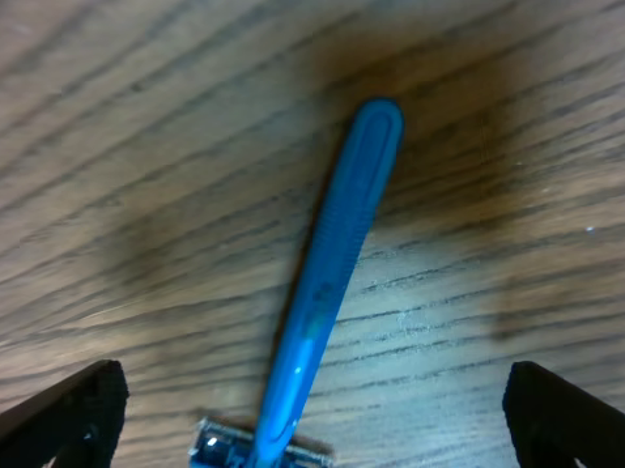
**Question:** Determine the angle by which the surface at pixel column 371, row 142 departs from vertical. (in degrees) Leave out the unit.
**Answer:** 82

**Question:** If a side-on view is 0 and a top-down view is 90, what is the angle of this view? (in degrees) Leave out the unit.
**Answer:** 66

